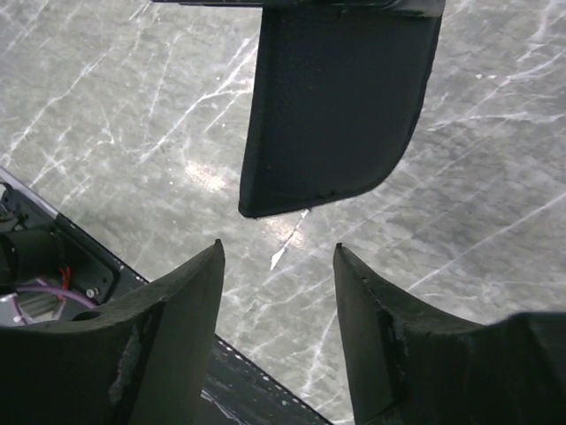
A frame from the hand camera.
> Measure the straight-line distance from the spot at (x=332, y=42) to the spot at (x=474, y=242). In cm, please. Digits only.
27.6
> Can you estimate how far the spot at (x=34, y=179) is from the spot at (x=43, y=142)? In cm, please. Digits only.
5.1
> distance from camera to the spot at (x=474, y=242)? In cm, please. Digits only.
31.5
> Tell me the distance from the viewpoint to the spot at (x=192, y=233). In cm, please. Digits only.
39.2
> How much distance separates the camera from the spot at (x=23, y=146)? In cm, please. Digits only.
45.3
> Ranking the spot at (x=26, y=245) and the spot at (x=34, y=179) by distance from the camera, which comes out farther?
spot at (x=34, y=179)
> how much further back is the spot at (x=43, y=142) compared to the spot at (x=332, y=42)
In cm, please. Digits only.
34.2
